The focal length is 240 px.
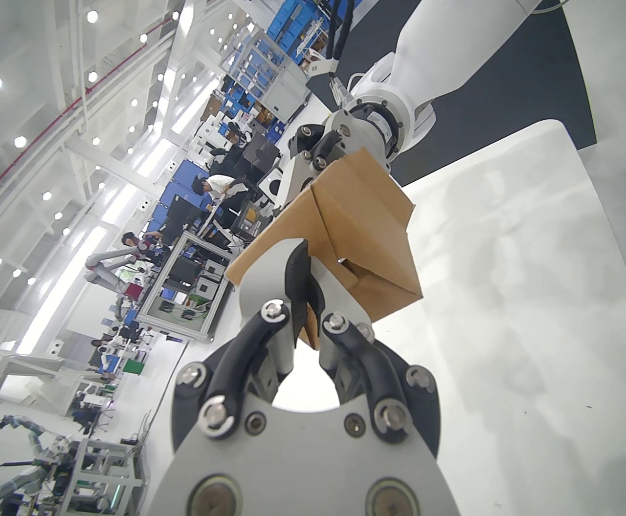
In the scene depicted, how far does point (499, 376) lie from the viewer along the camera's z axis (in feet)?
0.819

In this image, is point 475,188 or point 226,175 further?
point 226,175

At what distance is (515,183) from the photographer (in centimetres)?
32.7

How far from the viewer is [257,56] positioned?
457.8 cm

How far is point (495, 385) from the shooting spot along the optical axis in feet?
0.818

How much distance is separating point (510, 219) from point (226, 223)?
3.189m

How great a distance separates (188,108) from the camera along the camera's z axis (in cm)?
713.5

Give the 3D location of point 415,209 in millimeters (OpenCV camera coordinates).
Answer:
(219, -100, 458)

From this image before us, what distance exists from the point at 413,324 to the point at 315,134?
0.311 m

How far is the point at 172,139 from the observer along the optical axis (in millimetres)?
7088

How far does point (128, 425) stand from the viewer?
4201mm

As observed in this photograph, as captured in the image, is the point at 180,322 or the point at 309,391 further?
the point at 180,322

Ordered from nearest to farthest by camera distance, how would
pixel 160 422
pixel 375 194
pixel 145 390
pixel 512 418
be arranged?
1. pixel 375 194
2. pixel 512 418
3. pixel 160 422
4. pixel 145 390

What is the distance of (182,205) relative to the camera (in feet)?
9.217

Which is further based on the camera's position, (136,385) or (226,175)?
(136,385)

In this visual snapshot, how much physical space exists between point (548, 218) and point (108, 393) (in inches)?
380.96

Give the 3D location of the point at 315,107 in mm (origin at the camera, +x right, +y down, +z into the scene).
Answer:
(196, -2747, 4130)

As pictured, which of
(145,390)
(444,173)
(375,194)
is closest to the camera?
(375,194)

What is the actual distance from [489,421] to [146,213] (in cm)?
869.8

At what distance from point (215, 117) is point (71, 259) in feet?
20.220

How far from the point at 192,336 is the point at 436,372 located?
2955mm

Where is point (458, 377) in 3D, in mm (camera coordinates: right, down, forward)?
(192, 147, 282)

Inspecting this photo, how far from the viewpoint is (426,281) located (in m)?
0.375
